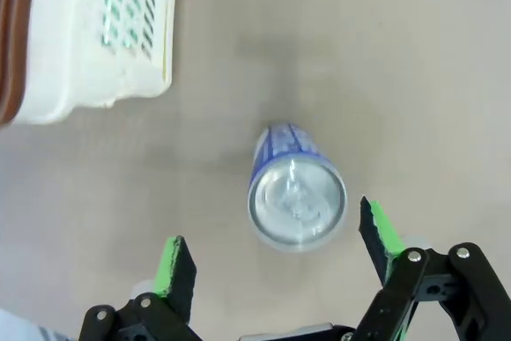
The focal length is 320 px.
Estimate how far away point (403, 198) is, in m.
0.292
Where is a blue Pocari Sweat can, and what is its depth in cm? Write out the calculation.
Pixel: (297, 199)
Endpoints: (249, 187), (344, 187)
Size in the image = 344 - 249 = 95 px
Actual size ≈ 4.8 cm
Distance from the camera = focal length * actual size / size in the image = 320 * 4.8 / 95 = 16.2 cm
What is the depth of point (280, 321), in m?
0.322
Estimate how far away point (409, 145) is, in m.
0.282
